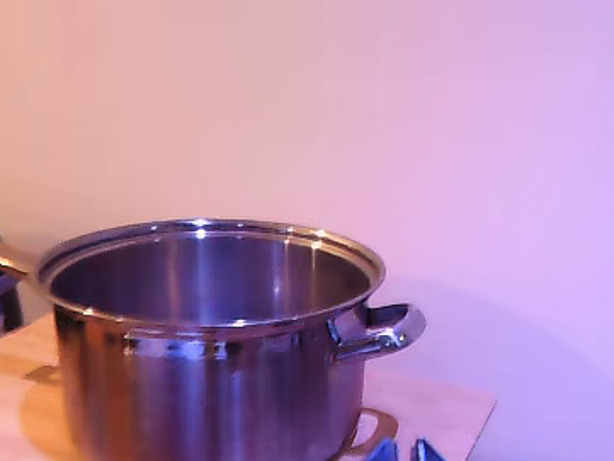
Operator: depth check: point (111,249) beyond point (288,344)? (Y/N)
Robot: Y.
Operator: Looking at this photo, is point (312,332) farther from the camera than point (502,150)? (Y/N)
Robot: N.
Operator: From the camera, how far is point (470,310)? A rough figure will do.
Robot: 75 centimetres.
